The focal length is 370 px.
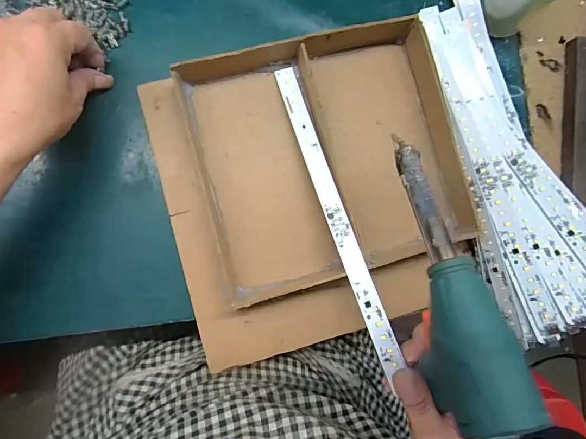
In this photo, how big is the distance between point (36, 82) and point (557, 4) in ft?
1.551

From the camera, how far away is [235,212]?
0.326 m

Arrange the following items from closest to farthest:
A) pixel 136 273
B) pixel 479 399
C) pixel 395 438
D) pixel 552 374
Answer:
pixel 479 399
pixel 395 438
pixel 136 273
pixel 552 374

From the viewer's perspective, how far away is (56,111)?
246mm

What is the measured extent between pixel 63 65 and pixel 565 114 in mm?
436

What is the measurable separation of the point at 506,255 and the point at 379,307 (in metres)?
0.127

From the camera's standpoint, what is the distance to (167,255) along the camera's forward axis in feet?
1.041

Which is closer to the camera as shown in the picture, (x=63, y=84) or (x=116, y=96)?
(x=63, y=84)

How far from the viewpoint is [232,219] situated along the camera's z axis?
325 millimetres

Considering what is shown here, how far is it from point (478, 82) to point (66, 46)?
0.342 metres

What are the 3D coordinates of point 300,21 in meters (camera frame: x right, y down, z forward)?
(0.006, -0.185, 0.340)

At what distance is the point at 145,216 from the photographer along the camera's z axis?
0.317 m

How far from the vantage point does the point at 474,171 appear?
0.332 meters

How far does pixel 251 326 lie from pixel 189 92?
0.694 feet

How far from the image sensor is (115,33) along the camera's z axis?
0.316 metres

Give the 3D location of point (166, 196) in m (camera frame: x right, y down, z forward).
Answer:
(-0.110, -0.020, 0.317)

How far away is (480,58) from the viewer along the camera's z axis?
13.77 inches

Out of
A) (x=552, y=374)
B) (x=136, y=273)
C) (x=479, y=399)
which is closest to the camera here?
(x=479, y=399)

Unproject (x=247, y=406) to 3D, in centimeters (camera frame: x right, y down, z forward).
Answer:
(-3.5, 14.0, 28.3)

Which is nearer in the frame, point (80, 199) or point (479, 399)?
point (479, 399)

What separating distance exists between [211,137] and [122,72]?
9.7 centimetres

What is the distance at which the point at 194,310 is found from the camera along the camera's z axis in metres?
0.316

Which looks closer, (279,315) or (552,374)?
(279,315)
